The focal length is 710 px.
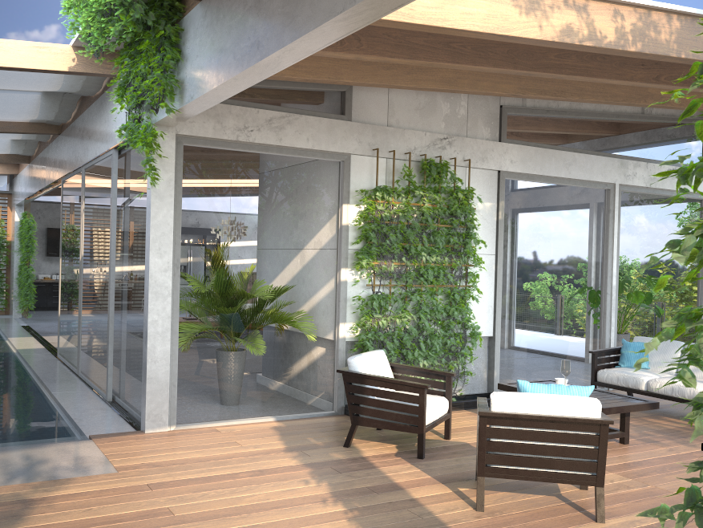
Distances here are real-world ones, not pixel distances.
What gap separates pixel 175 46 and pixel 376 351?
10.1 feet

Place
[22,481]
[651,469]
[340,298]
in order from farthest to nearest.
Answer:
[340,298] → [651,469] → [22,481]

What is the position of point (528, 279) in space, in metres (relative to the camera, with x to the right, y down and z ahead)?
(2.11, 0.19, 8.55)

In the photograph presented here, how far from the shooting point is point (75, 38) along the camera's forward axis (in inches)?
268

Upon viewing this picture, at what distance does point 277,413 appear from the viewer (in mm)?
6901

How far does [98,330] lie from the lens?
806 cm

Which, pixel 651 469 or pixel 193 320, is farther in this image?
pixel 193 320

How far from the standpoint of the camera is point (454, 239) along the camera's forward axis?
7.71 meters

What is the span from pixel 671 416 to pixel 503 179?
3.14 metres

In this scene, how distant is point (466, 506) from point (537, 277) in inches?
178

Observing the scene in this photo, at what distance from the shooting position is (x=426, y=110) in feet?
25.3

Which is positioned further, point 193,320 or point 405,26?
point 193,320

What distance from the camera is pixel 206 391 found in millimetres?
6527

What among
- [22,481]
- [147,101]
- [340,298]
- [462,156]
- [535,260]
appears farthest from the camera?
[535,260]

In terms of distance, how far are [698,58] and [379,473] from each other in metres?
4.58

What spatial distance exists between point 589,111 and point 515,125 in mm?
1220

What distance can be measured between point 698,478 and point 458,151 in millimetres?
6334

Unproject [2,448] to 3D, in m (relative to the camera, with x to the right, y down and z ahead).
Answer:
(-2.78, 1.47, 5.55)

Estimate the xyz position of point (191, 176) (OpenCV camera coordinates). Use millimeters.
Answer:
(-1452, -799, 6427)

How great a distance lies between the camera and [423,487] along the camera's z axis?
16.3ft

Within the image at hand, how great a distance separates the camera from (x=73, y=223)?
383 inches

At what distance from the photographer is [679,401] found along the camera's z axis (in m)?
7.44
